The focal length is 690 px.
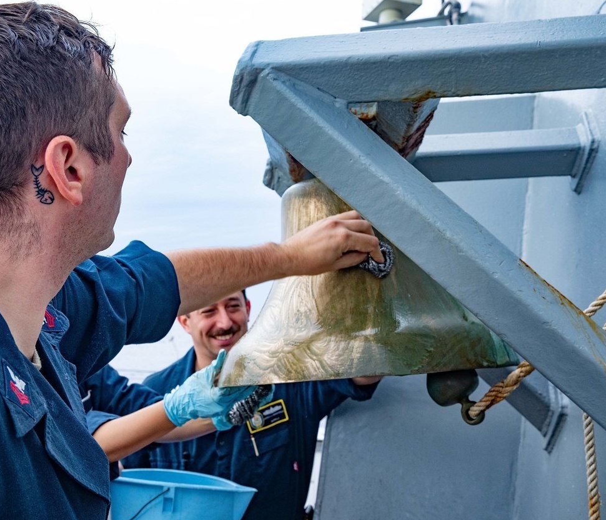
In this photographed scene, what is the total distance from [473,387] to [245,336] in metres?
0.36

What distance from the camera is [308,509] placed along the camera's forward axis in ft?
7.59

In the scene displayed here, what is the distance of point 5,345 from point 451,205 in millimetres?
527

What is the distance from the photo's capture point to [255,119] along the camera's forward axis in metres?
0.77

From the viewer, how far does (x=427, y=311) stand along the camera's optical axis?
104 centimetres

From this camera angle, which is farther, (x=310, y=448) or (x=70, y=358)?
(x=310, y=448)

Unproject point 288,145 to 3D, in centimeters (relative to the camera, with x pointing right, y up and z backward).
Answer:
(-2, 13, -77)

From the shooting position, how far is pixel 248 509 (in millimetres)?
2196

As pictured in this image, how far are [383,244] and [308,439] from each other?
4.41 ft

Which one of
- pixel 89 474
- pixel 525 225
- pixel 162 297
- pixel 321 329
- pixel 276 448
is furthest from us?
pixel 276 448

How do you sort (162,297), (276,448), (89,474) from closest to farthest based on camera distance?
(89,474) → (162,297) → (276,448)

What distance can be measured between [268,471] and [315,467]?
1.32 meters

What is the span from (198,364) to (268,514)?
61 centimetres

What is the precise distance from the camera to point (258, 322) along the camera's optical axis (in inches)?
45.2

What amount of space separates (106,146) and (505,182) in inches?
54.9

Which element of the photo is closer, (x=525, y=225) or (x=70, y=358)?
(x=70, y=358)

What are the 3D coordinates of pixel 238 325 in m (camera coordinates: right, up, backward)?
(-0.23, -0.24, -2.51)

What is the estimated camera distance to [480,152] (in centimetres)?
143

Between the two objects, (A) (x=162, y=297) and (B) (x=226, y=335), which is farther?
(B) (x=226, y=335)

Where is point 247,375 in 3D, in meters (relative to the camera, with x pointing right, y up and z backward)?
(-0.08, -0.17, -1.01)

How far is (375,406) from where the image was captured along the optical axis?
2.10m

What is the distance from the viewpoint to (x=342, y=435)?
2071 mm

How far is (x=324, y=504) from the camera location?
1992mm
